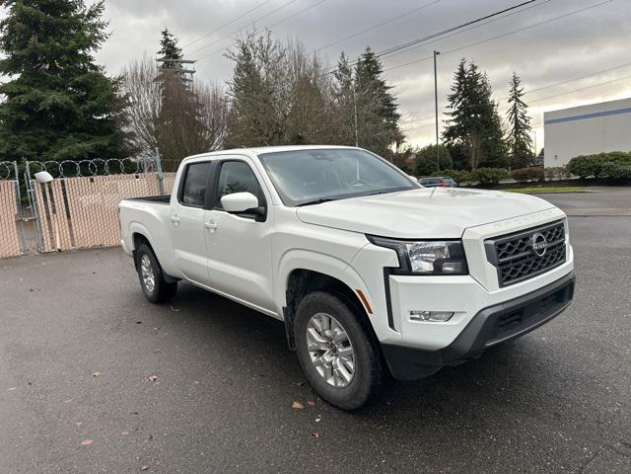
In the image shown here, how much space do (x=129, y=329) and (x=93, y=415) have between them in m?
1.98

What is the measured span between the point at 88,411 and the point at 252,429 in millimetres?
1331

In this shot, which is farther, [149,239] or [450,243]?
[149,239]

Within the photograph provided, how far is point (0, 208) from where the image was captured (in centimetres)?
1057

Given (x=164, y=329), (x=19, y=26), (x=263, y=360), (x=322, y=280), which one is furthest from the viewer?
(x=19, y=26)

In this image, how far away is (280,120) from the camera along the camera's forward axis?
18594mm

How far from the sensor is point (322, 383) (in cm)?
344

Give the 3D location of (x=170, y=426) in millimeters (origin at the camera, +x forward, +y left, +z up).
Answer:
(3268, 1011, -1313)

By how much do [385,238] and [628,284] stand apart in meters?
4.65

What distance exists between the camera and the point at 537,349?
4.16 metres

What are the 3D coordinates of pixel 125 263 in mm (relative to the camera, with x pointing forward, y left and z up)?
(9680, 3908, -538)

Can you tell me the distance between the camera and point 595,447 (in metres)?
2.74

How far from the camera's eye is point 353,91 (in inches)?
880

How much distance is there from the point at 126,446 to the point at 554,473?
8.43 feet

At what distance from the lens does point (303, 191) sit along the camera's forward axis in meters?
3.91

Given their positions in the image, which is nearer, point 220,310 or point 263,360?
point 263,360

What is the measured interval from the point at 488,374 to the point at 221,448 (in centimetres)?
213

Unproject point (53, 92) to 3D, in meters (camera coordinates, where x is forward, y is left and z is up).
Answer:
(19.36, 10.78, 5.95)

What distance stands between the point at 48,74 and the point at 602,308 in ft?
72.5

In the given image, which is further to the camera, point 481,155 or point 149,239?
point 481,155

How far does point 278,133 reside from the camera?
18.7 metres

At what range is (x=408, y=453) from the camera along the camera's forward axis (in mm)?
2820

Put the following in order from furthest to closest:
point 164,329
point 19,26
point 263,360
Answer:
1. point 19,26
2. point 164,329
3. point 263,360
